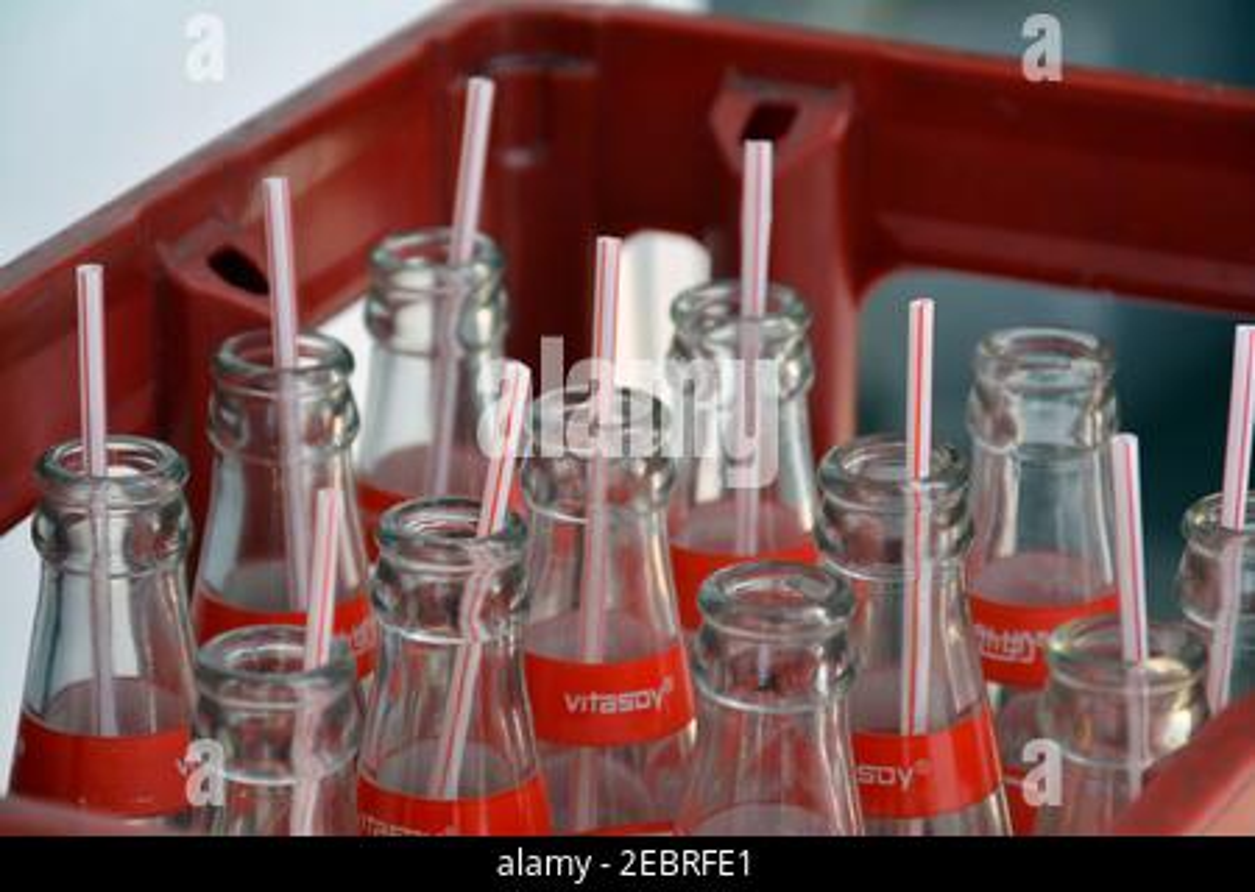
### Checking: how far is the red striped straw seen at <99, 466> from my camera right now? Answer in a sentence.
In camera coordinates, the red striped straw seen at <99, 466> has a depth of 1.049 metres.

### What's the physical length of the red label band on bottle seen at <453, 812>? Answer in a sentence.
The true length of the red label band on bottle seen at <453, 812>, not its pixel size, is 0.046 metres.

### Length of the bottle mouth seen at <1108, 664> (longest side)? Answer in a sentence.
The actual length of the bottle mouth seen at <1108, 664> is close to 0.039 metres.

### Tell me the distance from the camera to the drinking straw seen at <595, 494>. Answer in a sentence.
Seen from the camera, the drinking straw seen at <595, 494> lies at a depth of 1.070 metres.

